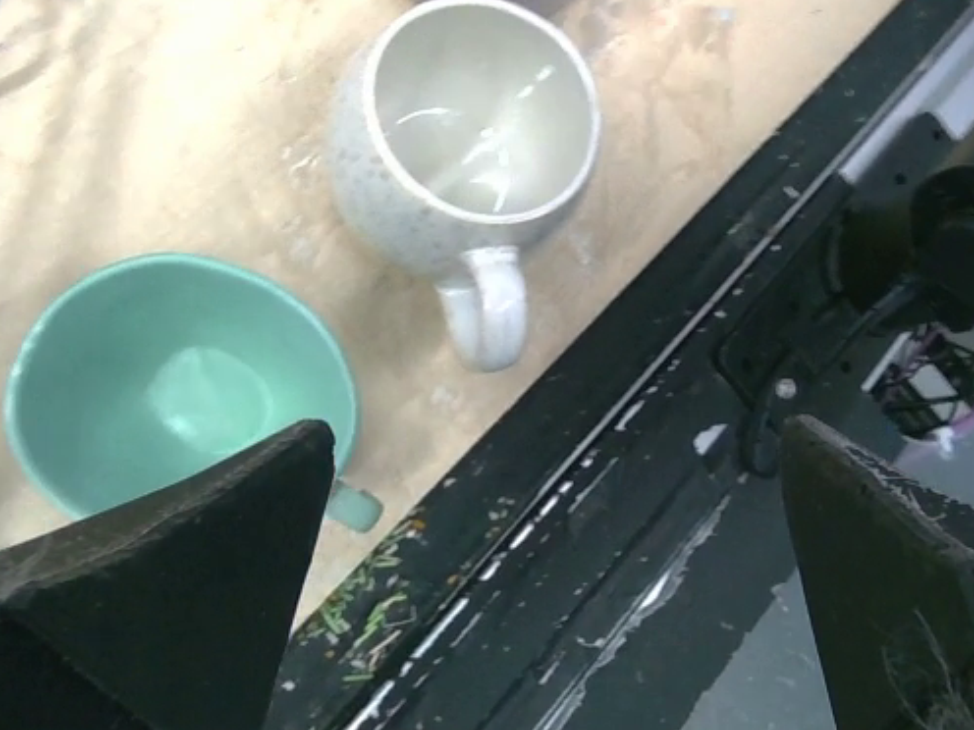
[INFO] true width of the beige mug at (462, 152): 0.081 m
